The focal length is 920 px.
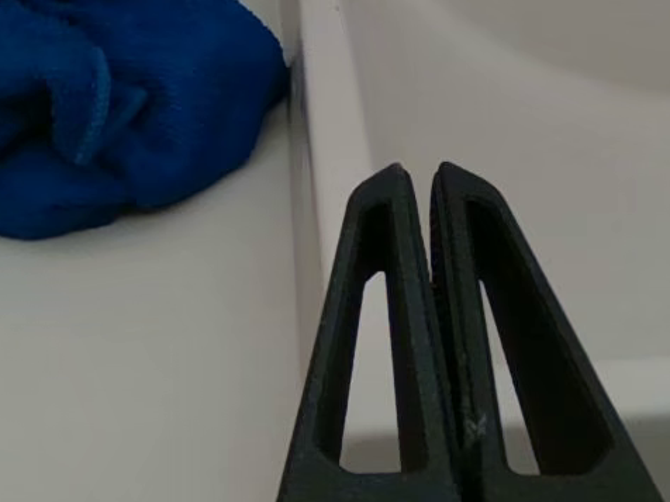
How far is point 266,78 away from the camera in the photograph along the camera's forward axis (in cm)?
33.9

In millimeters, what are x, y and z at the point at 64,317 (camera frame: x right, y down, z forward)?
(-82, 20, 278)

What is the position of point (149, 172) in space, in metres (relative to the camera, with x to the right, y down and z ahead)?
(-0.060, -0.026, 0.296)

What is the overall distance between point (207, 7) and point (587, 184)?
0.668 feet

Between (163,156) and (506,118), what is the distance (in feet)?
0.695

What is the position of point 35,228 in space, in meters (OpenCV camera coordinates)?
(-0.097, -0.007, 0.299)

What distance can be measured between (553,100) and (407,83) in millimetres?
93

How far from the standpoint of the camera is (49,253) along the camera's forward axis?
0.300 m

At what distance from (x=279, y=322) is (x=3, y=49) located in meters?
0.116

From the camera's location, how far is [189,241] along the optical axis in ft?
0.995

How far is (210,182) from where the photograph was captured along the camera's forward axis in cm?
32.3

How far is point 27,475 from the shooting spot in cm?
23.4

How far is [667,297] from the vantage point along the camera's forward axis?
371 millimetres

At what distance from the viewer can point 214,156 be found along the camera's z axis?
317mm

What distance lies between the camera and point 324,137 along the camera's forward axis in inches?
9.21

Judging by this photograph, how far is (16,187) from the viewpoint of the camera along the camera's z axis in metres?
0.289
